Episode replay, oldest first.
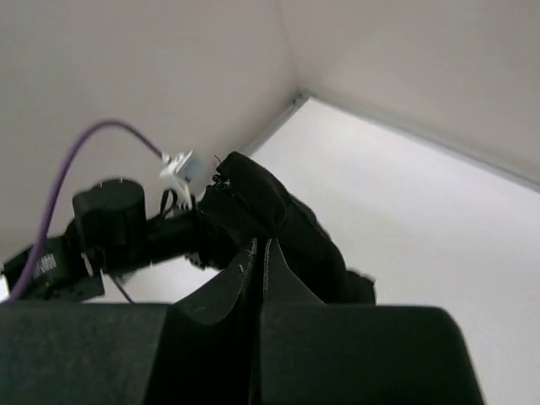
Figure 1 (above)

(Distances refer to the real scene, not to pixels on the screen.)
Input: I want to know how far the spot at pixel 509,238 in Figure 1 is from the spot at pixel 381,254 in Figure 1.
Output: 9.2 inches
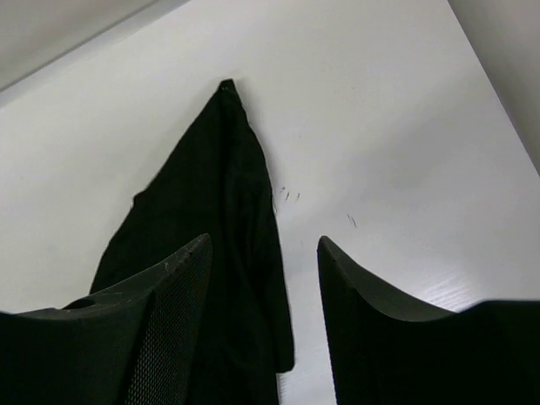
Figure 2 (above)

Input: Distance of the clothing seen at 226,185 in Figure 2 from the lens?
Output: 16.9 inches
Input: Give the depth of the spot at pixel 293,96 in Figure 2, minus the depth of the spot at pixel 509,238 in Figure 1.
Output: -6.7 inches
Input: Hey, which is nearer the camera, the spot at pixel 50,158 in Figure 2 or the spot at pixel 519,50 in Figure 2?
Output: The spot at pixel 519,50 in Figure 2
